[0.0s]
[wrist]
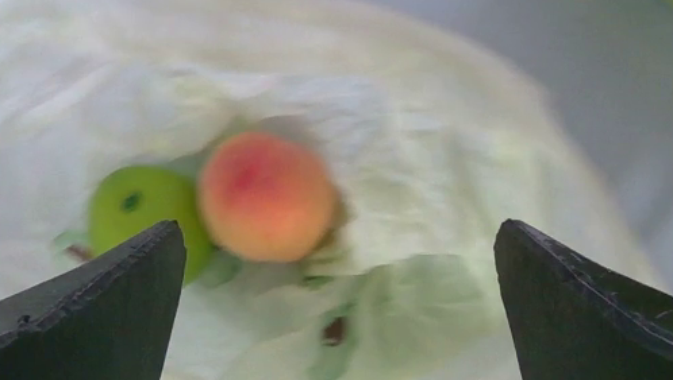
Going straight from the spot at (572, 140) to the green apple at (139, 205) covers 0.259 m.
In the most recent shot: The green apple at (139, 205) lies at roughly 0.335 m from the camera.
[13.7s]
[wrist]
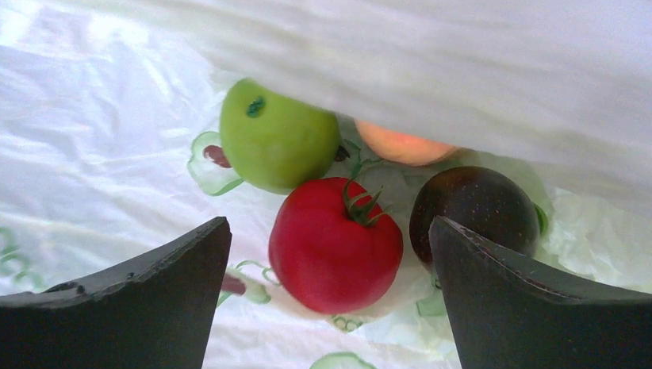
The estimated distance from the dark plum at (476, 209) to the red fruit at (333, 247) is 0.073 m.
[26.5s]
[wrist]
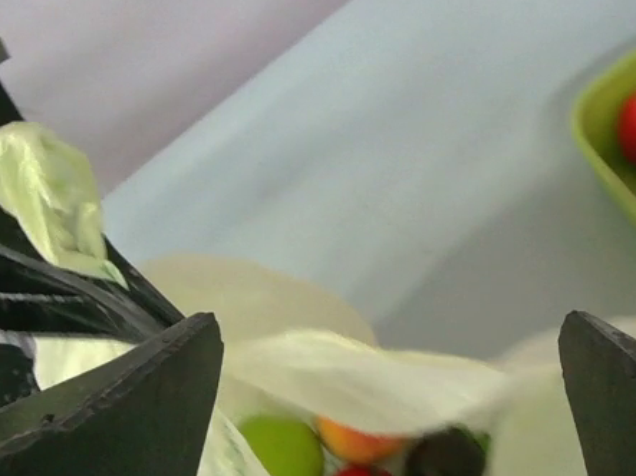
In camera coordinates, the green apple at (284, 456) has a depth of 0.487 m.
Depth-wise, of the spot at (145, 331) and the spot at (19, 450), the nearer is the spot at (19, 450).
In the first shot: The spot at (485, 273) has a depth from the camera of 0.309 m.
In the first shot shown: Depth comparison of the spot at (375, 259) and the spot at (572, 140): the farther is the spot at (572, 140).
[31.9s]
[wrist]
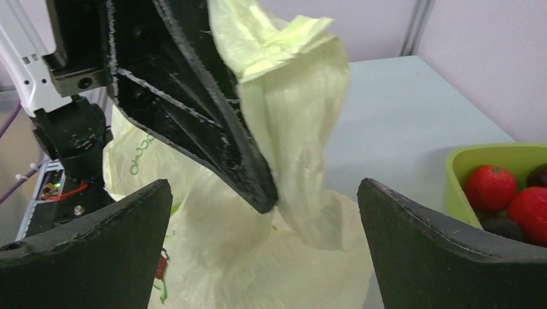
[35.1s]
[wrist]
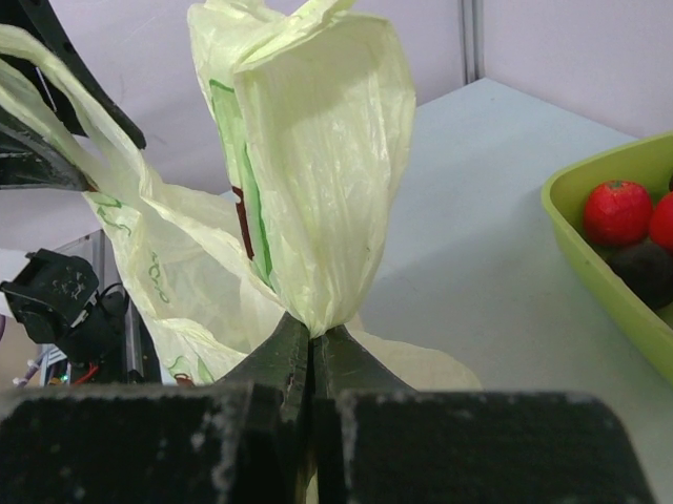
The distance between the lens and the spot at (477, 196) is 0.628 m.
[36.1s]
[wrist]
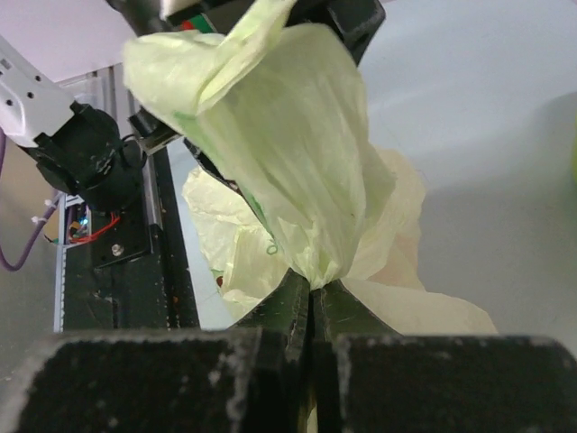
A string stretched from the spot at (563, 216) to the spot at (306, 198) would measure 0.442 m.
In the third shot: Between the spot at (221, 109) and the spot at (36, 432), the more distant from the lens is the spot at (221, 109).
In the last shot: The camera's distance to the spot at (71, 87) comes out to 0.699 m.
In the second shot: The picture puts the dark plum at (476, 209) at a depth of 0.162 m.
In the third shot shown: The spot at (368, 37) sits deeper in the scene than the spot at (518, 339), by 0.268 m.
